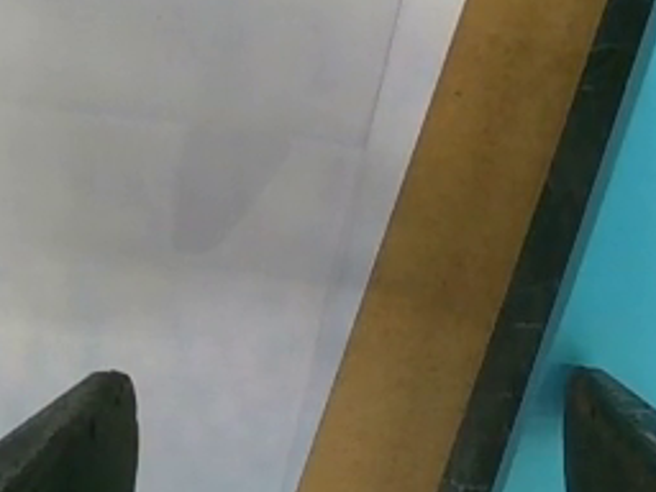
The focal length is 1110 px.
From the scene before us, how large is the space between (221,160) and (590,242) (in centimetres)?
5.5

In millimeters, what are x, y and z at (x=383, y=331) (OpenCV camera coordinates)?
(9, 13, 173)

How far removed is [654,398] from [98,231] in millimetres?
84

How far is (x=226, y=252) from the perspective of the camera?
0.168m

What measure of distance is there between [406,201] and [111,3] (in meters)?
0.049

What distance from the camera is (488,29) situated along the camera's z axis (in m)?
0.146

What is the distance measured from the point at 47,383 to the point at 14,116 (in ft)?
0.160

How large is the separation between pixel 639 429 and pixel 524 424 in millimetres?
41

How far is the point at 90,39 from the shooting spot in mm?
152

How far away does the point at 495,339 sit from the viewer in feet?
0.566

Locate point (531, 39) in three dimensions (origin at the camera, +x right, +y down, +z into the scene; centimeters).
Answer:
(2.7, -2.7, 14.6)

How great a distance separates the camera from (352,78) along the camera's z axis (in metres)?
0.151

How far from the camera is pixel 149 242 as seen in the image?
168mm

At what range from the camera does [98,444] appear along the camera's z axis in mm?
127

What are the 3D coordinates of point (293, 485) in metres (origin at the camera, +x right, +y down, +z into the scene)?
(-0.006, 0.041, 0.192)

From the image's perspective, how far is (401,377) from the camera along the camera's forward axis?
178mm

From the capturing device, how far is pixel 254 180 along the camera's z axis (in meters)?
0.161
